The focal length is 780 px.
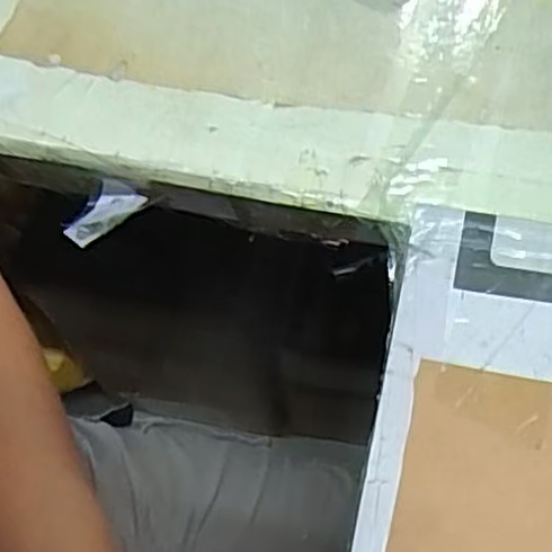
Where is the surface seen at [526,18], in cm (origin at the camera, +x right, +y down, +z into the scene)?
(13.7, -13.8, 42.8)

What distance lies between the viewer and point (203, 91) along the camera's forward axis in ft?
1.39

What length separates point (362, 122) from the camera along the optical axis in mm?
410

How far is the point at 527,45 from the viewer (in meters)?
0.42

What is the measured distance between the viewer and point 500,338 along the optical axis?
0.35 meters

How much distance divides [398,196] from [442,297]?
0.187 feet

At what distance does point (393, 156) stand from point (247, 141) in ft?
0.25

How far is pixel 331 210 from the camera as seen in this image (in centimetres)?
39.0

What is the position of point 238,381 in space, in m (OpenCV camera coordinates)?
(-0.045, 0.132, 0.967)

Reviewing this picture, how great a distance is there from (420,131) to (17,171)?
8.80 inches

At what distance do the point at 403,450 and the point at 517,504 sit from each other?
53 mm

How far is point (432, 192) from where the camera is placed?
1.260 ft

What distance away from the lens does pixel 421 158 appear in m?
0.39

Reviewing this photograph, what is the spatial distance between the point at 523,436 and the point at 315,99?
20.5 cm

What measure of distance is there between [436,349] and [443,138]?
0.11m

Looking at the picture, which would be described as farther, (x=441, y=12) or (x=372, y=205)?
(x=441, y=12)

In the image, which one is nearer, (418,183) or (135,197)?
(418,183)

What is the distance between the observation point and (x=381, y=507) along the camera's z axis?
0.32 metres

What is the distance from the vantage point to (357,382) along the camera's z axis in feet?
2.89

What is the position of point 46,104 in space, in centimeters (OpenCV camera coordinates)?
(-11.8, -8.8, 42.9)
